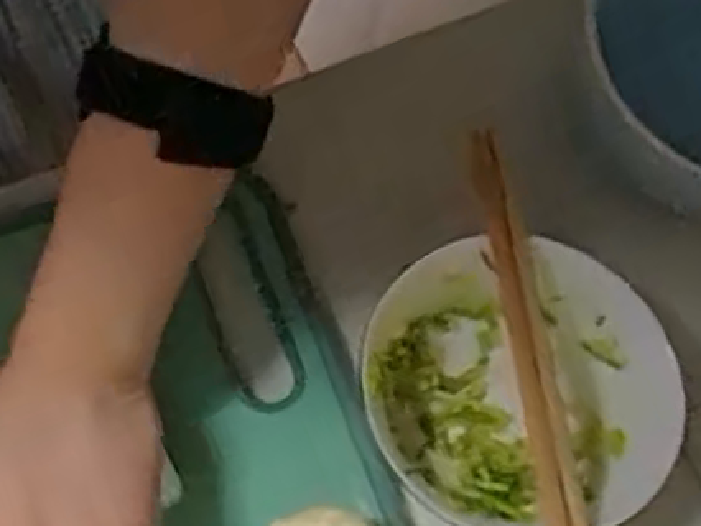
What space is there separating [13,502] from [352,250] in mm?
182

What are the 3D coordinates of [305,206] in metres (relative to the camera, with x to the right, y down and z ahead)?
(-0.021, -0.025, 0.479)

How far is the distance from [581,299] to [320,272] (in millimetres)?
111

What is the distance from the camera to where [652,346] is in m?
0.444

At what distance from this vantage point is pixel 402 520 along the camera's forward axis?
0.453 m

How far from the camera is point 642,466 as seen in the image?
1.460ft

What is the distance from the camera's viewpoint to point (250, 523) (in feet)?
1.434

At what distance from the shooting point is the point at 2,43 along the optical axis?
18.88 inches

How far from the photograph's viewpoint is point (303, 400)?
0.458 meters

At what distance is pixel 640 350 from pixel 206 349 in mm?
180

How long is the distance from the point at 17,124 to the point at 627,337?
299 mm

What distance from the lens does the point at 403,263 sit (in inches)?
17.97

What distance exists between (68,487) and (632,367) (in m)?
0.233

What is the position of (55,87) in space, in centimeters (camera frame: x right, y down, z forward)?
(-14.9, -8.9, 53.0)

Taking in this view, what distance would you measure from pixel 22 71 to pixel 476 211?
226 mm

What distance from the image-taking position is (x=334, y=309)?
0.465 m

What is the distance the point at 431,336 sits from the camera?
477mm

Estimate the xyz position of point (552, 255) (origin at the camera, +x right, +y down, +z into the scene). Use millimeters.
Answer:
(85, -3, 469)
